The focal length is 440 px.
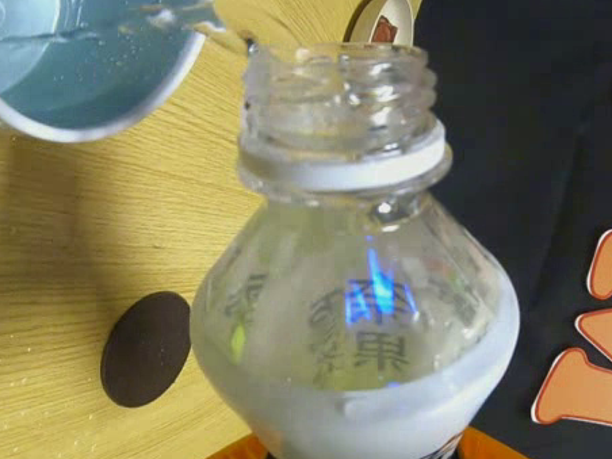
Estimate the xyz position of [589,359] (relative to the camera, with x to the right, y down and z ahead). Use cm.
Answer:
(42.4, 22.8, 54.7)

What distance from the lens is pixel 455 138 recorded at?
0.652m

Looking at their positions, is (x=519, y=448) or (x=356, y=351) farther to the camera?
(x=519, y=448)

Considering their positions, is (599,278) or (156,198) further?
(599,278)

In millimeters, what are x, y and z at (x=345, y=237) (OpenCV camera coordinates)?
(6, 1, 71)

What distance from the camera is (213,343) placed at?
80 millimetres

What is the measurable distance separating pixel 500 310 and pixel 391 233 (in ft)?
0.090

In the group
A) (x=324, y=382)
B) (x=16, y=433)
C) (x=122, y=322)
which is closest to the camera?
(x=324, y=382)

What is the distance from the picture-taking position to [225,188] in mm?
335

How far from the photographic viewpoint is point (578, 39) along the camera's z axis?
23.69 inches

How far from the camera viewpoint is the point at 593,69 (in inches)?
23.26

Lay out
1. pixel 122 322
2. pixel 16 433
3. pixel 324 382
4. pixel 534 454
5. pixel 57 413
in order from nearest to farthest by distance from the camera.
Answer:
1. pixel 324 382
2. pixel 16 433
3. pixel 57 413
4. pixel 122 322
5. pixel 534 454

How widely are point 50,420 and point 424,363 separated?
0.798ft

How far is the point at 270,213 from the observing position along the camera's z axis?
0.256 feet

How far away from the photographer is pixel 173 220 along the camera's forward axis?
0.930 ft

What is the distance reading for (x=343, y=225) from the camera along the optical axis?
0.233 feet

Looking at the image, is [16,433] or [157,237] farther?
[157,237]

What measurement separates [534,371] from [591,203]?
1.020 feet

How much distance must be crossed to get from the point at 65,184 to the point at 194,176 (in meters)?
0.112

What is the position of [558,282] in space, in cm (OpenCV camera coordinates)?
(37.2, 8.9, 57.9)

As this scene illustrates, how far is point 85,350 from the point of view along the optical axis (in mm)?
230

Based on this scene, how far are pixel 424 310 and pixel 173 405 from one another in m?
0.357

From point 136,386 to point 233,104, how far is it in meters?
0.242
